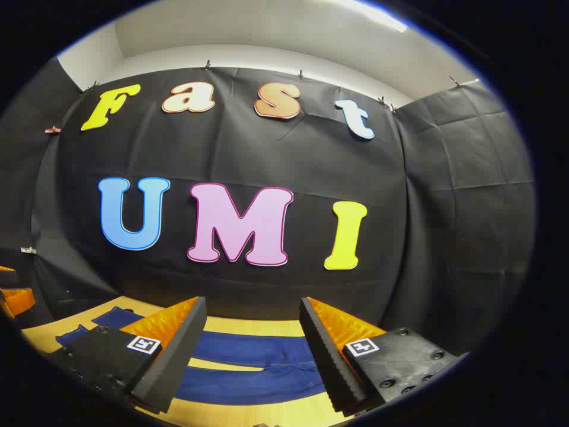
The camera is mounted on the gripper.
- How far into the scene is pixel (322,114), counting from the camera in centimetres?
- roughly 69.2 cm
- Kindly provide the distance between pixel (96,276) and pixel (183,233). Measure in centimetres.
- roughly 54.2 cm
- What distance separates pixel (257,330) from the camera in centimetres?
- roughly 58.4 cm
